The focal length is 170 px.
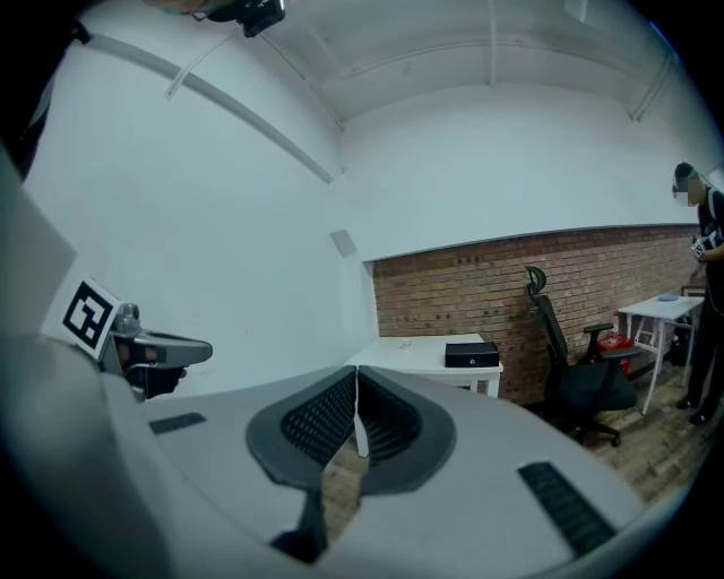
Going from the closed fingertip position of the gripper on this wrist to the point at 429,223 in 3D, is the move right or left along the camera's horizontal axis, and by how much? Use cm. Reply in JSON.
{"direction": "right", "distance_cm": 51.2}

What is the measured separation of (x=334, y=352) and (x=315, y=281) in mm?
519

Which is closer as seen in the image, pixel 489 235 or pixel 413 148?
pixel 489 235

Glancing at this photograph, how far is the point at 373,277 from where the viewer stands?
1510 millimetres

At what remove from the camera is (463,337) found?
1.10m

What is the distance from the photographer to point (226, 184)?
0.59 metres

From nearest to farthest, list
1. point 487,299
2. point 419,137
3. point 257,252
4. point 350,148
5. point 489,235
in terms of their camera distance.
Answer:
point 257,252
point 489,235
point 487,299
point 419,137
point 350,148

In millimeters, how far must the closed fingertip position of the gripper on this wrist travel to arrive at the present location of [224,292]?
718

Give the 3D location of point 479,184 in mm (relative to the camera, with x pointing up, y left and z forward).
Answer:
(746, -879, 1019)

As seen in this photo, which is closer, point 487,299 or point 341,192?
point 487,299

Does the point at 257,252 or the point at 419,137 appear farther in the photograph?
the point at 419,137

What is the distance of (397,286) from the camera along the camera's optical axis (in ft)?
4.64

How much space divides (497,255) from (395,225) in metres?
0.82

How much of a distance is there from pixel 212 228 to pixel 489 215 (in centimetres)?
159.7

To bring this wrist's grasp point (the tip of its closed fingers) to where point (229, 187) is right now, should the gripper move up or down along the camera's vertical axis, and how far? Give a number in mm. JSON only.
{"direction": "up", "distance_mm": 502}

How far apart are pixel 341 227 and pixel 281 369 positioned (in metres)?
1.07

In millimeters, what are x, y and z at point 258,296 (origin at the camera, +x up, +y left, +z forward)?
(-56, 474, 719)

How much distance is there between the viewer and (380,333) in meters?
1.46

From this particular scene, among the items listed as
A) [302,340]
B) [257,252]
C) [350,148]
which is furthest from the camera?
[350,148]

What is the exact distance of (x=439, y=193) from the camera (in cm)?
114.5

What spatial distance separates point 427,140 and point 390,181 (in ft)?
1.71

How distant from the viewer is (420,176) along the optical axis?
1.21 m

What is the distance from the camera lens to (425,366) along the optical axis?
0.75 meters

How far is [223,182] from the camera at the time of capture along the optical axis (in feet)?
1.90

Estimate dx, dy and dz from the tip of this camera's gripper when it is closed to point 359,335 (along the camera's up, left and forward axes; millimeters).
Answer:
(-346, 9, 1207)

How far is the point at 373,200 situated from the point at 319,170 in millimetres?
510

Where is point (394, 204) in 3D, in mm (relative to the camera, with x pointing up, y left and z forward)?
(652, -266, 1291)
